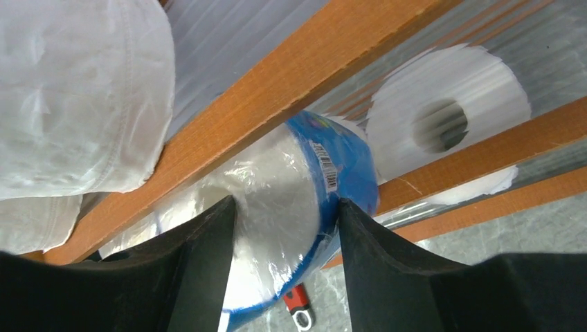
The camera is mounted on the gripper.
pixel (324, 157) or pixel (206, 211) nearer to camera
Answer in a sentence. That would be pixel (206, 211).
I'm checking: pixel (294, 173) further than 0.2 m from the camera? Answer yes or no. no
I want to know how far pixel (125, 209) is from the camera. Tell me briefly. Somewhere near 0.15 m.
Pixel (410, 29) is how far from pixel (324, 157)? Tell me briefly. Just about 0.08 m.
What's the camera's distance to pixel (252, 173)? Answer in a sentence. I'd estimate 0.14 m.
Can you tell if pixel (552, 23) is more than 0.12 m away from the camera? Answer yes or no. yes
